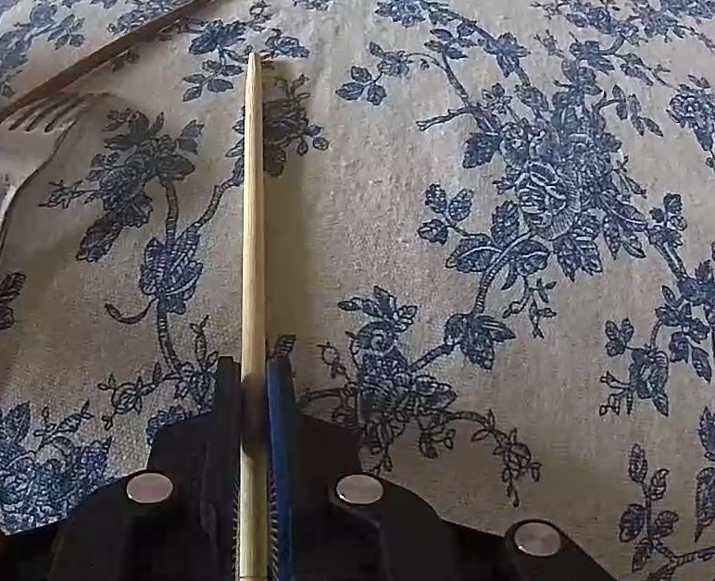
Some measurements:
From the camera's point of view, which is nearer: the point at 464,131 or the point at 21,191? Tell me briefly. Looks like the point at 21,191.
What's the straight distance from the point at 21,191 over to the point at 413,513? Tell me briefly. Estimated: 14.8 cm.
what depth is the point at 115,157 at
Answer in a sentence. The camera is 16.3 cm from the point at 115,157.
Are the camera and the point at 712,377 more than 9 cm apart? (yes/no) yes
